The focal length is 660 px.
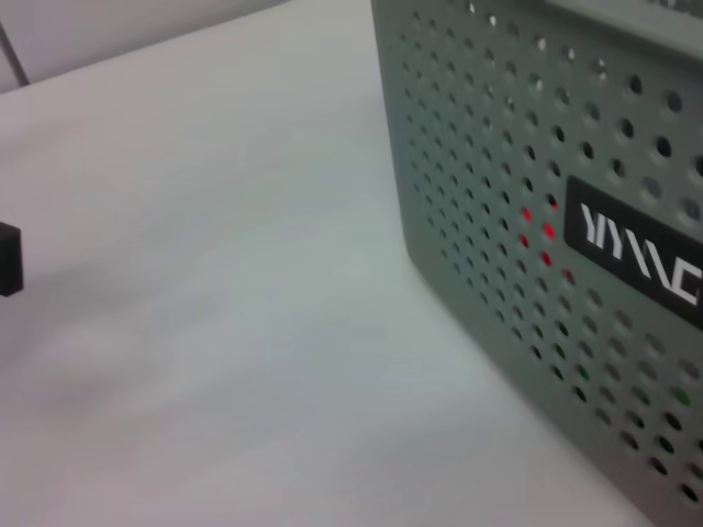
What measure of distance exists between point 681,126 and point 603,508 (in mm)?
139

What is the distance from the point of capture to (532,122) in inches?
6.92

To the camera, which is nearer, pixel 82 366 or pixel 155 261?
pixel 82 366

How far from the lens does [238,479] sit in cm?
24.5

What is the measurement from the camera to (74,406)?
11.19 inches

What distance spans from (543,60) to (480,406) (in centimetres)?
14.1

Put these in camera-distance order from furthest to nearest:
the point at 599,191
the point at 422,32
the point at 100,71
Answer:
the point at 100,71, the point at 422,32, the point at 599,191

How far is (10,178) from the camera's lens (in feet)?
1.454

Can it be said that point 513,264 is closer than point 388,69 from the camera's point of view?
Yes

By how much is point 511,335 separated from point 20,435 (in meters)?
0.202

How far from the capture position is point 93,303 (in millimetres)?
334

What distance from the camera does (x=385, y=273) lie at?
1.051 ft

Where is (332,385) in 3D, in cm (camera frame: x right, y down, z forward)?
(-1.1, 4.9, 27.3)

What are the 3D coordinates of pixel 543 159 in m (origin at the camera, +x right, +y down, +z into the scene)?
(0.049, -0.028, 0.176)

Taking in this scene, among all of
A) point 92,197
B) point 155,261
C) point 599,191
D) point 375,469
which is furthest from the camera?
point 92,197

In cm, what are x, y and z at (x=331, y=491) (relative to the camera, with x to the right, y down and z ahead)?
(-1.0, 8.0, 23.7)

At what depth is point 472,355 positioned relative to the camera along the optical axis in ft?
0.901

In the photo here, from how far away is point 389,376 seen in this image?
0.895 ft

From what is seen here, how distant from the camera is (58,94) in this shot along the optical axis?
1.765ft

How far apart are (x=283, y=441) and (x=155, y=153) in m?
0.258

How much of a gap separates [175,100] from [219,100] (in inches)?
1.43

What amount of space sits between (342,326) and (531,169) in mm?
138

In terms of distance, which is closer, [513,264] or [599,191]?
[599,191]
